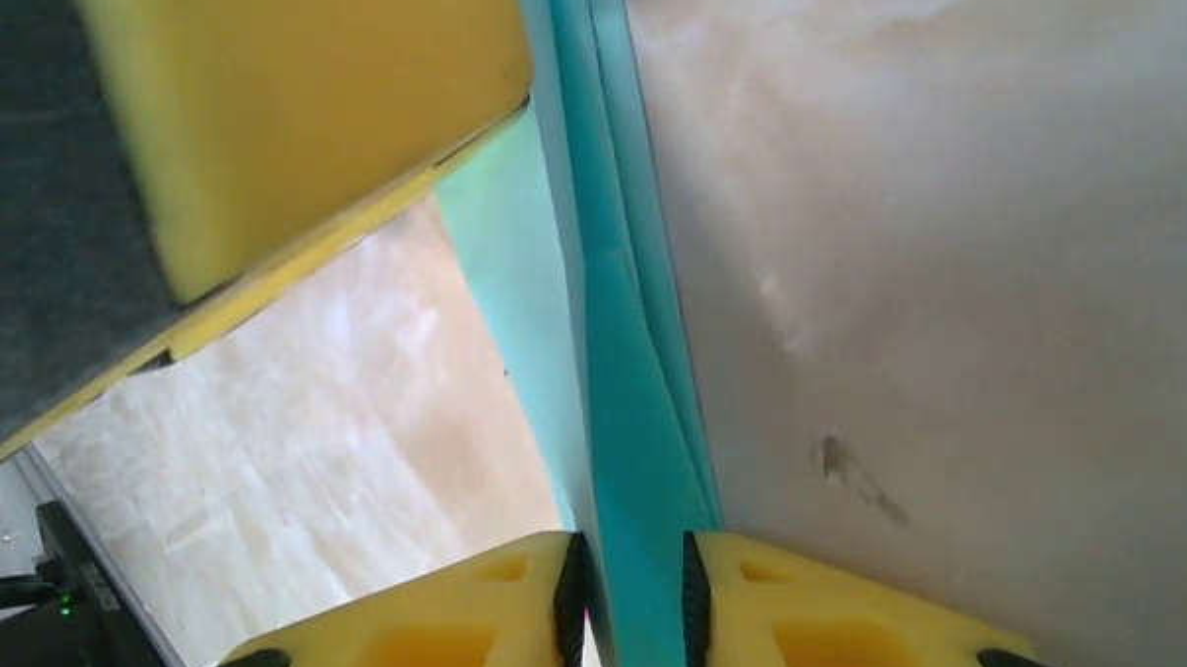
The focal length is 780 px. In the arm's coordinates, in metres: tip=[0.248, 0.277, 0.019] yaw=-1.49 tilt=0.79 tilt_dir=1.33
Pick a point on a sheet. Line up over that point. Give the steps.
Sheet: at (615, 345)
Going straight down, the gripper lands at: (635, 568)
Error right in the image ≈ -0.006 m
Error up in the image ≈ 0.027 m
Image right, in the arm's axes = (cos(yaw), sin(yaw)) = (cos(-1.49), sin(-1.49)) = (0.081, -0.997)
Image up, in the arm's axes = (-sin(yaw), cos(yaw)) = (0.997, 0.081)
Move = error right * image right + error up * image up = -0.006 * (0.081, -0.997) + 0.027 * (0.997, 0.081) = (0.026, 0.008) m
Goal = tip + move = (0.248, 0.277) + (0.026, 0.008) = (0.274, 0.285) m
Distance to move = sqrt(0.026^2 + 0.008^2) = 0.027 m
Lined up before the move (within 0.02 m)? 0.027 >= 0.02, so no
